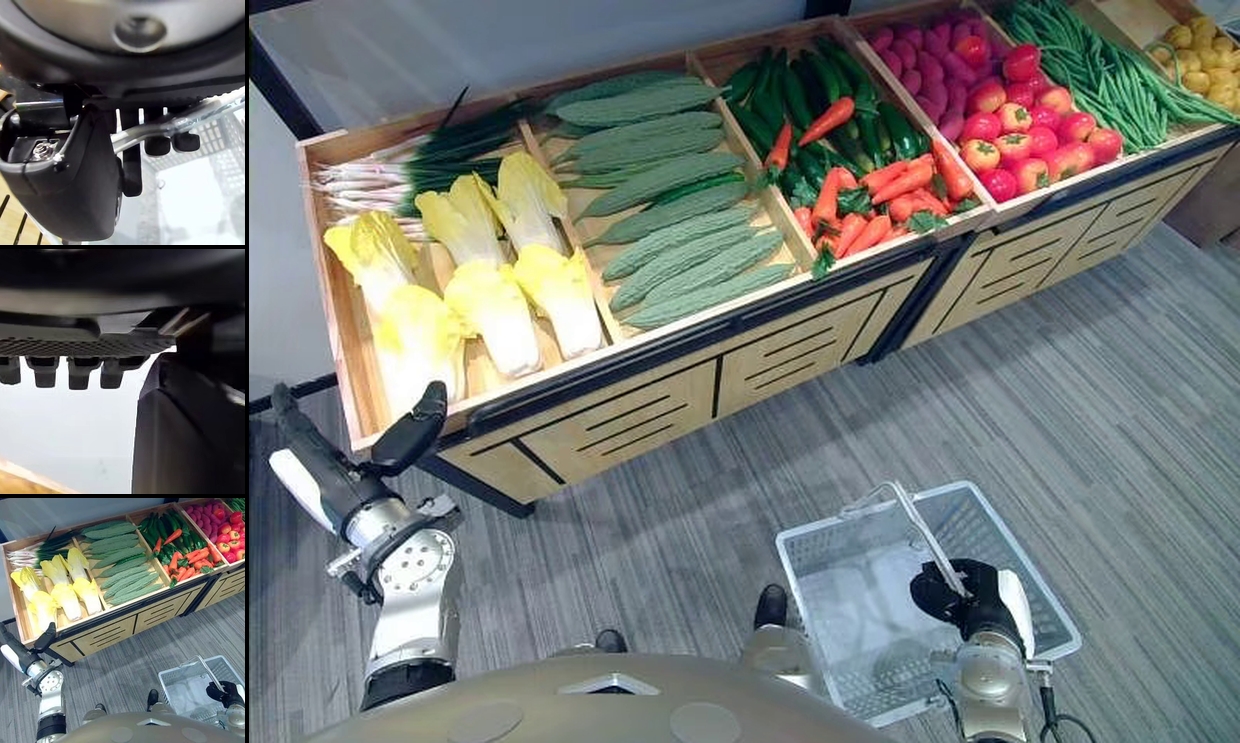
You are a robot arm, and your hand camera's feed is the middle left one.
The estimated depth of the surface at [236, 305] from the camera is 59 mm.
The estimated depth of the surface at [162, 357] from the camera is 81 mm.
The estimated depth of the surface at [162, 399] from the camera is 75 mm.
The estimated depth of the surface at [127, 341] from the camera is 77 mm.
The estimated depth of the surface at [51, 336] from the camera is 67 mm.
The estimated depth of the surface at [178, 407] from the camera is 67 mm.
